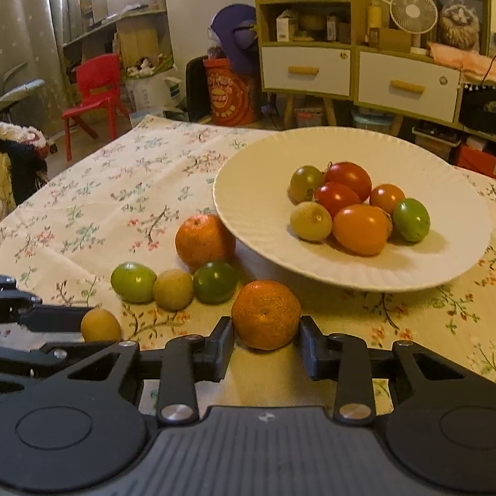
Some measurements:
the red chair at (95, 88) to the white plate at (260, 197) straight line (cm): 168.2
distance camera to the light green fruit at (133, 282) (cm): 18.6
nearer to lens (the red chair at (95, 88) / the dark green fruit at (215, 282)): dark green fruit
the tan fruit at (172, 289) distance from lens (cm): 18.2
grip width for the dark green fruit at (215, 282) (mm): 29
